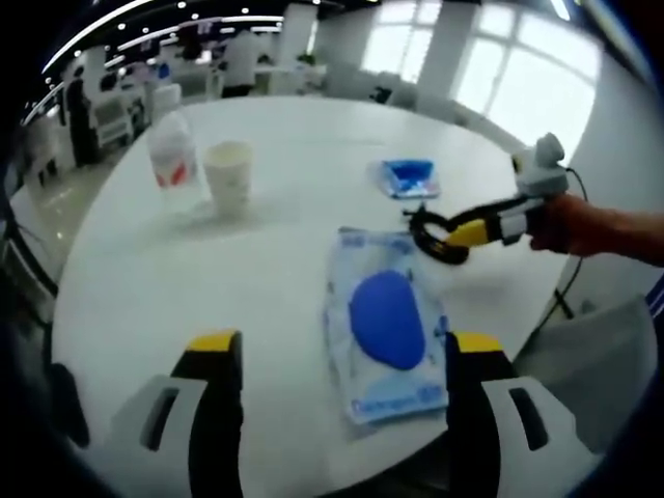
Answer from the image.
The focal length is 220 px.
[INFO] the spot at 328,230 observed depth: 0.28 metres
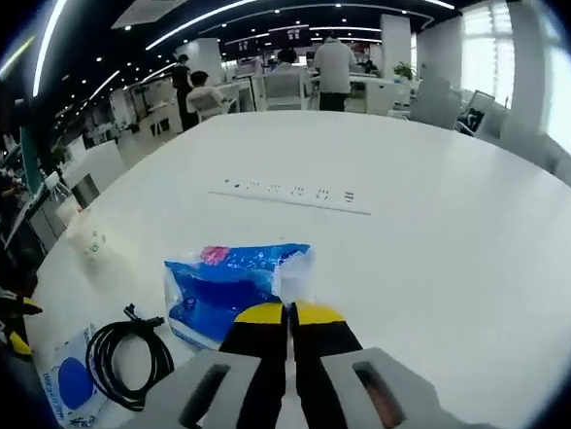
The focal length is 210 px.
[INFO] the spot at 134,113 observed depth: 3.67 metres
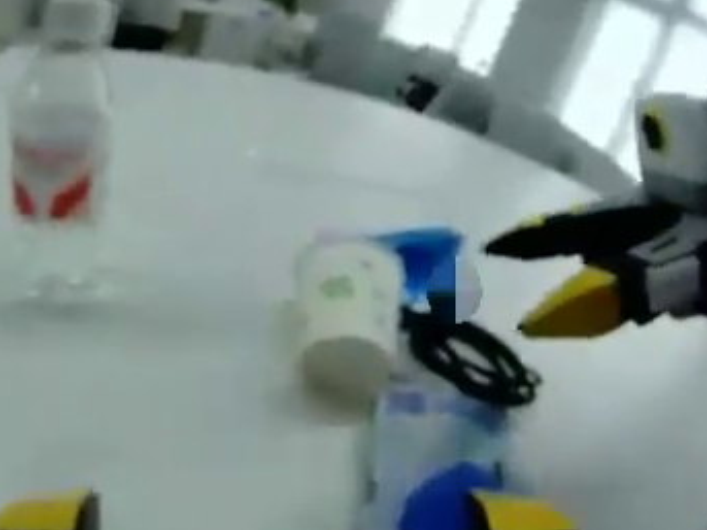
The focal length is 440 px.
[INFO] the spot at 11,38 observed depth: 1.46 metres
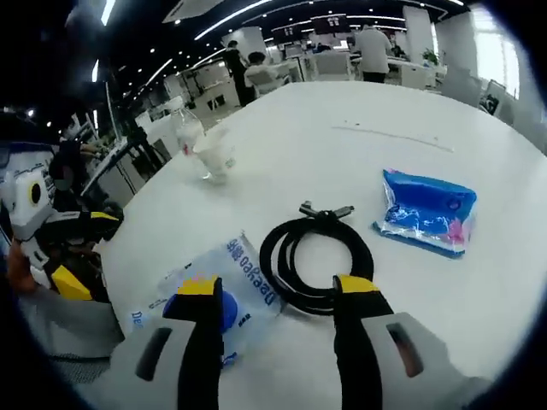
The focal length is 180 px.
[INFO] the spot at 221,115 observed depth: 3.57 metres
